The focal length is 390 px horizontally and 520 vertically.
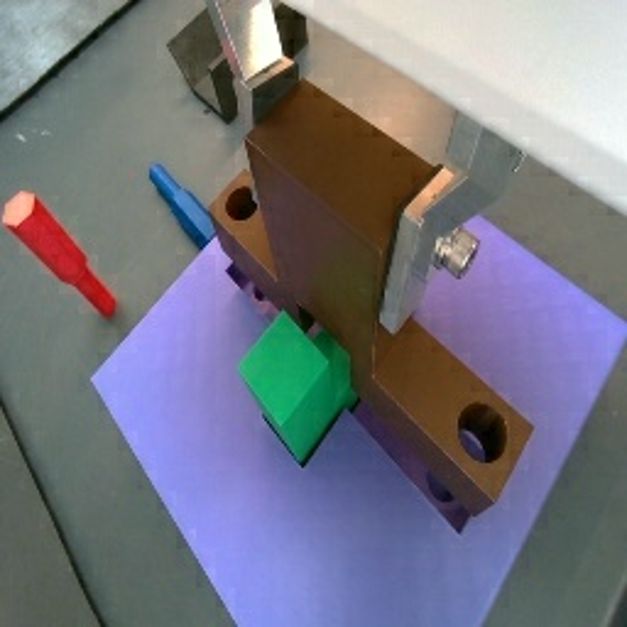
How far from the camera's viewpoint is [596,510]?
0.753 ft

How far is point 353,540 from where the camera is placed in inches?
7.63

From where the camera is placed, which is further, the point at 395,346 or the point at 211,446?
the point at 211,446

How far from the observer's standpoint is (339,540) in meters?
0.20

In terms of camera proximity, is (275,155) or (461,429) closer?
(275,155)

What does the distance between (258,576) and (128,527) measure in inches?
4.81

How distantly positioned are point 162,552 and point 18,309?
0.22 m

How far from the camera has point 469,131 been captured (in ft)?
0.30

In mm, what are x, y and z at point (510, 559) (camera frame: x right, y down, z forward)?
(98, 87, 182)

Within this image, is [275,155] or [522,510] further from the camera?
[522,510]

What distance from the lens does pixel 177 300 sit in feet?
0.85

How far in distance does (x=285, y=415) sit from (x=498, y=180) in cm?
10.6

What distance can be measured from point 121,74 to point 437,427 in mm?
463

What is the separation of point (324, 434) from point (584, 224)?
0.25m

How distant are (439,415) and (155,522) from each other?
200 mm

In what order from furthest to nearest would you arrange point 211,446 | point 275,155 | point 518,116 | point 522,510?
point 211,446
point 522,510
point 275,155
point 518,116

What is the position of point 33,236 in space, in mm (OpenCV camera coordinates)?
(-179, -39, 249)

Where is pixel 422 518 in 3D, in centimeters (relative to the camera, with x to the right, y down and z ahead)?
(5.9, 7.7, 19.4)

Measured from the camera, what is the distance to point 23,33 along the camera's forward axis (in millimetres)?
444

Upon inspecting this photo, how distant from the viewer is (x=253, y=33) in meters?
0.14

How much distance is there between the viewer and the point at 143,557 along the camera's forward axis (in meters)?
0.26

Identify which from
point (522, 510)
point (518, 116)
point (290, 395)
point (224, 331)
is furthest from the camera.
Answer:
point (224, 331)

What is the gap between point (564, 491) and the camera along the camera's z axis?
9.26 inches
